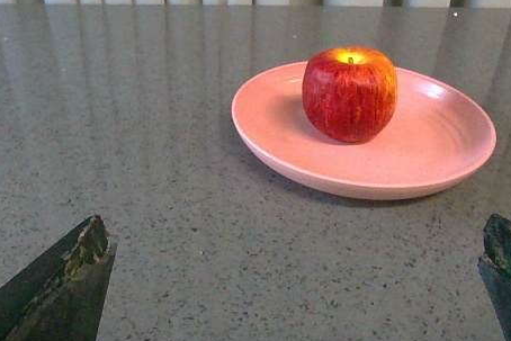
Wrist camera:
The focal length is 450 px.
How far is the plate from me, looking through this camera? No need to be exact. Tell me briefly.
Roughly 35 cm.
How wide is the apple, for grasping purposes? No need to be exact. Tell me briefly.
7 cm
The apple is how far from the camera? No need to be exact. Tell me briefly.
Maybe 31 cm.
